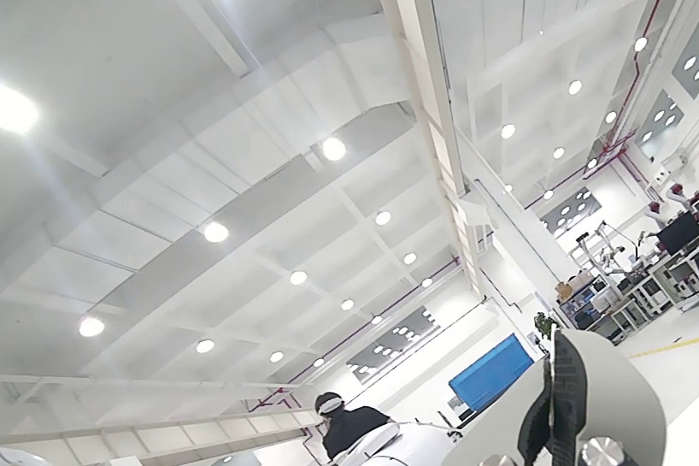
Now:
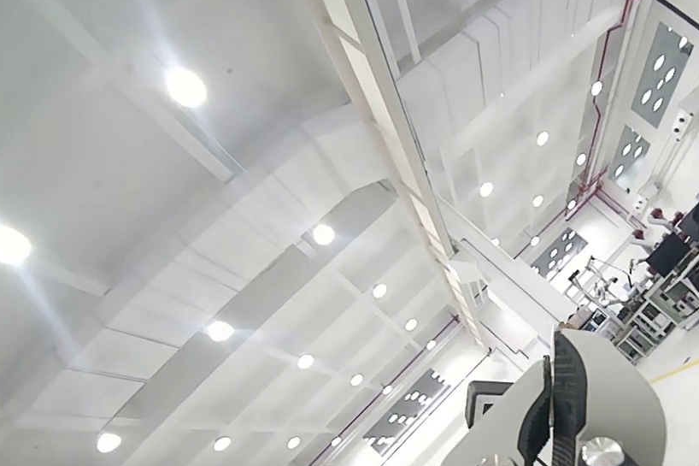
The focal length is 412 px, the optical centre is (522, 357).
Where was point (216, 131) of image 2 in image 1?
[238, 20]
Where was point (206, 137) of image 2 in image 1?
[226, 25]
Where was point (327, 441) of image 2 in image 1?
[310, 361]
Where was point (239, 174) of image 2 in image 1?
[255, 70]
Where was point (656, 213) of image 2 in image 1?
[676, 188]
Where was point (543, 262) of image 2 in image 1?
[553, 218]
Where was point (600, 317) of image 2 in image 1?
[600, 284]
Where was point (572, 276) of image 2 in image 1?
[580, 238]
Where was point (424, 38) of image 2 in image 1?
out of view
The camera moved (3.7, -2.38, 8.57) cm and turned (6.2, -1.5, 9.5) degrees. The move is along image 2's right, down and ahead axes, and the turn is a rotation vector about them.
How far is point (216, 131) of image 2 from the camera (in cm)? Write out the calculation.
Match in image 1: (238, 20)
Lens distortion: too large to triangulate
Estimated depth ≈ 268.8 cm
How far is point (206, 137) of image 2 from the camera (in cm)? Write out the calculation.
Match in image 1: (226, 25)
Lens distortion: too large to triangulate
Estimated depth ≈ 267.1 cm
